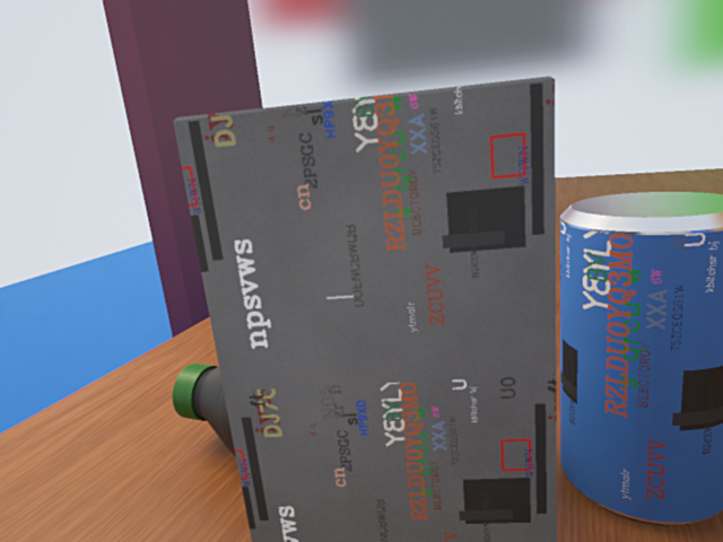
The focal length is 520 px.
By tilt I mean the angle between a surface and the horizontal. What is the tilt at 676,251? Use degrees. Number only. 90
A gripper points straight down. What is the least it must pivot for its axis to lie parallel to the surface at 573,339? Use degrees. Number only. 0
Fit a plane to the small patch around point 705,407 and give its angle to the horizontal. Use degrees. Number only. 90
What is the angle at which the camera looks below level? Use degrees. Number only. 15
